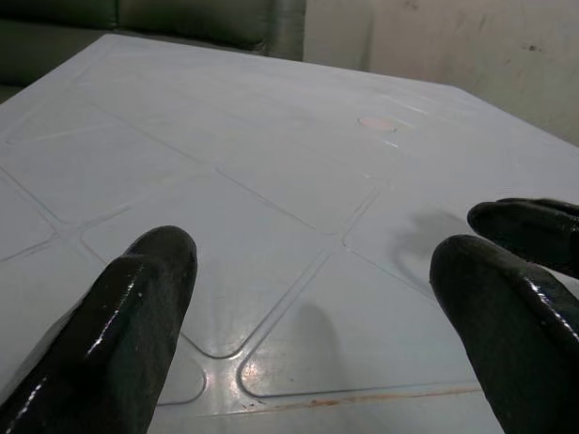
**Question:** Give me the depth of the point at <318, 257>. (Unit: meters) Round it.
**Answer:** 0.21 meters

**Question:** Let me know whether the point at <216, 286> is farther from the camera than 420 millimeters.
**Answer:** No

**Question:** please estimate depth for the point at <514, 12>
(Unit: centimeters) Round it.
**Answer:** 99 centimeters

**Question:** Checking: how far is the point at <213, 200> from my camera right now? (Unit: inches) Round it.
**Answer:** 10 inches

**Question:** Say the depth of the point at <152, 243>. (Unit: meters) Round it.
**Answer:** 0.09 meters

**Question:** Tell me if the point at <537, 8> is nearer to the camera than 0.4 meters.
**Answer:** No

